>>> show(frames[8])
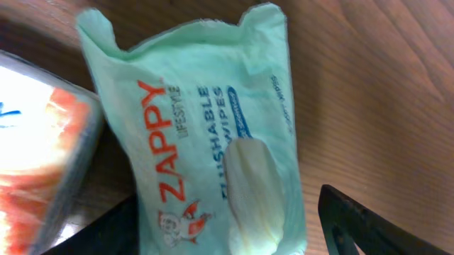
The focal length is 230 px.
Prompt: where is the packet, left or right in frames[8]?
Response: Left.

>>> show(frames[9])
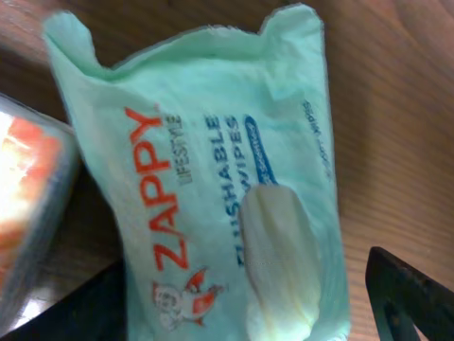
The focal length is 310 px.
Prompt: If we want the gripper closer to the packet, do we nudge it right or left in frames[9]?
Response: Left.

